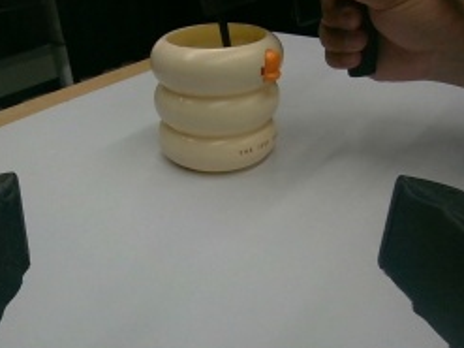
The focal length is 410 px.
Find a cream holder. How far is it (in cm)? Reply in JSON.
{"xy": [216, 93], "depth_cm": 29.7}
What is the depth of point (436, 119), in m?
0.403
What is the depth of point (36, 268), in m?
0.263
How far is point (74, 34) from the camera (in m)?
1.894
